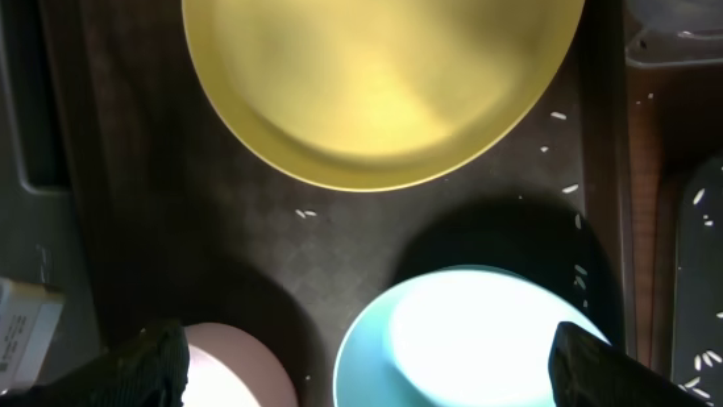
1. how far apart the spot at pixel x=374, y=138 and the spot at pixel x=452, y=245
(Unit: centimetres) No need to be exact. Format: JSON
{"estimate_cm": 7}
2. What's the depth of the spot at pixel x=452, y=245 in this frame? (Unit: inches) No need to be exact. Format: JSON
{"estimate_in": 8}
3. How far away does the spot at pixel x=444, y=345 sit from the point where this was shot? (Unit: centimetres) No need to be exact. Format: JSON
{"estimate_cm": 22}
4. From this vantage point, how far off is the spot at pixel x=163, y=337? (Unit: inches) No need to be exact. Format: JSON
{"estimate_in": 4}
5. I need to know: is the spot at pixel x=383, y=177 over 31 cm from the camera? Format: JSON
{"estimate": false}
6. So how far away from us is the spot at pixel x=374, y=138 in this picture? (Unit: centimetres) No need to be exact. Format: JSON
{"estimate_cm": 21}
